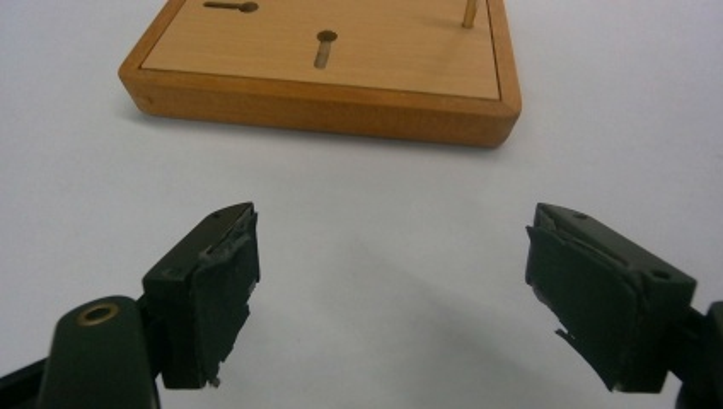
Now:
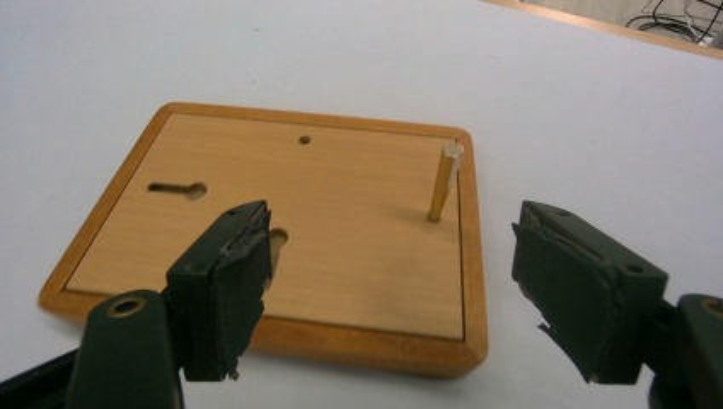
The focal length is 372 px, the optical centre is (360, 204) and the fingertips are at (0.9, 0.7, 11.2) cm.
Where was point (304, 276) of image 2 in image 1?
[353, 60]
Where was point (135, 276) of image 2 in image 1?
[202, 60]
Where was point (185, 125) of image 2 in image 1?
out of view
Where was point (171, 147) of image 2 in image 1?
out of view
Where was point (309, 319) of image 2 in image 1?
[362, 86]
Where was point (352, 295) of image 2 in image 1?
[398, 72]
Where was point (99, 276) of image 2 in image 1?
[170, 60]
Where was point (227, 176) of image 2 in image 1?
out of view
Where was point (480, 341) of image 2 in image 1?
[514, 100]
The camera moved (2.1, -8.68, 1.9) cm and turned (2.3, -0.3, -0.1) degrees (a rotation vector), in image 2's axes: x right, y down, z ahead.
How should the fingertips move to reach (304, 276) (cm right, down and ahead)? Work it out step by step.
Match in image 1: (353, 60)
Lens distortion: small
Corrected for the turn = (353, 60) rotated by (-2.3, 0.3, 0.1) degrees = (355, 77)
Shift in y = 77 − 276 = -199 px
Pixels from centre = 77 − 204 = -127 px
Depth = (focal length × move down − pixels from centre × move ahead) ÷ shift = (372 × (-8.68) − (-127) × 1.9) ÷ (-199) = (-3228.96 − (-241.3)) ÷ (-199) = -2987.66 ÷ (-199) = 15.0 cm
Right of the camera = (x − centre x) × depth ÷ focal length = (304 − 360) × 15.0 ÷ 372 = -2.3 cm
Down from the camera = (y − centre y) × depth ÷ focal length = (276 − 204) × 15.0 ÷ 372 = 2.9 cm
From the fingertips = (right, down, depth) − fingertips = (-2.3, 2.9, 15.0) − (0.9, 0.7, 11.2) = (-3.2, 2.2, 3.8) cm
Would the fingertips close on that exact spot? no
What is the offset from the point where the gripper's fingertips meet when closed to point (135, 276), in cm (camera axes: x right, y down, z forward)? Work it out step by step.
Match in image 1: (202, 60)
Lens distortion: small
Corrected for the turn = (202, 60) rotated by (-2.3, 0.3, 0.1) degrees = (207, 77)
Shift in y = 77 − 276 = -199 px
Pixels from centre = 77 − 204 = -127 px
Depth = (focal length × move down − pixels from centre × move ahead) ÷ shift = (372 × (-8.68) − (-127) × 1.9) ÷ (-199) = (-3228.96 − (-241.3)) ÷ (-199) = -2987.66 ÷ (-199) = 15.0 cm
Right of the camera ≈ -9.2 cm
Down from the camera ≈ 3.0 cm
From the fingertips = (right, down, depth) − fingertips = (-9.2, 3.0, 15.0) − (0.9, 0.7, 11.2) = (-10.1, 2.3, 3.8) cm
Would the fingertips close on that exact spot? no
